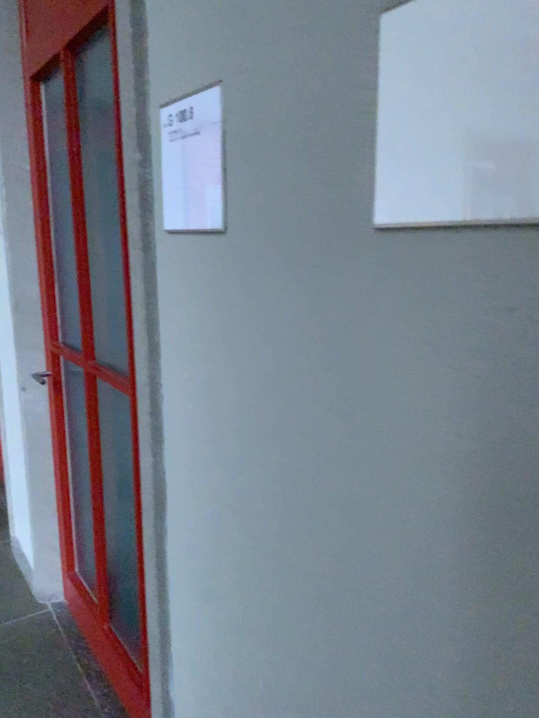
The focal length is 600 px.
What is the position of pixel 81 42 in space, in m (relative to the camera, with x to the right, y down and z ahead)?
(-0.52, -0.87, 1.67)

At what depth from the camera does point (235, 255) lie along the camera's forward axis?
0.89 metres

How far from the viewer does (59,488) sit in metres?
2.28

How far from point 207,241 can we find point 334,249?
1.05ft

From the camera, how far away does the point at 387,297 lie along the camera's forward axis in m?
0.64

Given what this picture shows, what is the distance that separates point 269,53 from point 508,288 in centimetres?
46

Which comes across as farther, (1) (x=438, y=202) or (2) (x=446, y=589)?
(2) (x=446, y=589)

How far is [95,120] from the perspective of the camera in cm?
242

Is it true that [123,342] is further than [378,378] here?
Yes

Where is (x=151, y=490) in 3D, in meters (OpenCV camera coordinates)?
(-0.24, 0.29, 1.23)

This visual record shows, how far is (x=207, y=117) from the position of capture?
0.91 metres

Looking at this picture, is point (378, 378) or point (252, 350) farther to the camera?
point (252, 350)

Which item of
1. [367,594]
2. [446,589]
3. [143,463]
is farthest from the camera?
[143,463]

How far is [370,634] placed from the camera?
2.37 feet

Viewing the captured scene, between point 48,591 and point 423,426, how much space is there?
2398mm

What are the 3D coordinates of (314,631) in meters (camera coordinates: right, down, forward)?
(0.06, 0.39, 0.82)

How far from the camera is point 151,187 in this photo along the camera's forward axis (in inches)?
43.2

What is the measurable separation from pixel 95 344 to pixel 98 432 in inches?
11.7

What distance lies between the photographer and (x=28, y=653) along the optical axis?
2131 millimetres

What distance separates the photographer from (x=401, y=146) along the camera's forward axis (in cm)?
60

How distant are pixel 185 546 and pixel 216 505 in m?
0.18

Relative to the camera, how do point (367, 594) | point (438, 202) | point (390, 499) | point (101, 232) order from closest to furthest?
point (438, 202)
point (390, 499)
point (367, 594)
point (101, 232)

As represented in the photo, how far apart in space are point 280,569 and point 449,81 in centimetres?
68
